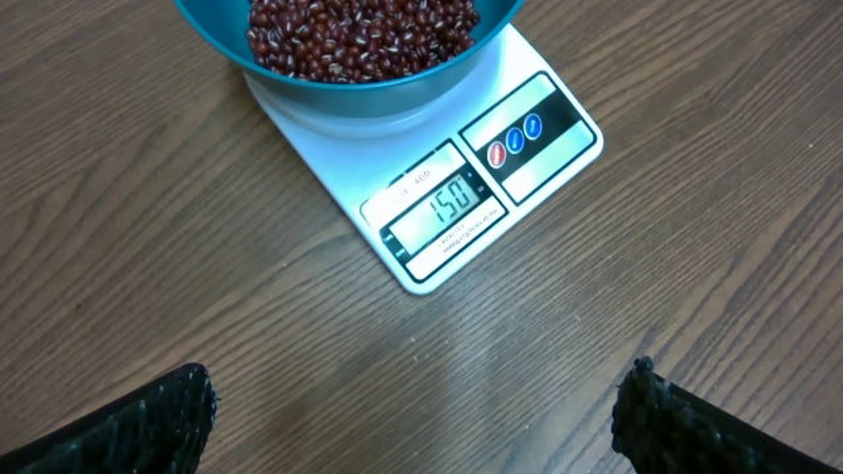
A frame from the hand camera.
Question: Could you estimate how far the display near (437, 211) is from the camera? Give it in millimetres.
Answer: 244 mm.

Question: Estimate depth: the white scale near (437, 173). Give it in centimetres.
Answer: 24.7 cm.

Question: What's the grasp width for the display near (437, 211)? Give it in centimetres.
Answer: 2.1 cm.

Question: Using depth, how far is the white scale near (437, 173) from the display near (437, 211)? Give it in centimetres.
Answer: 2.2 cm.

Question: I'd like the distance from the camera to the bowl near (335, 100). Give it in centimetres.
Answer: 18.5 cm.

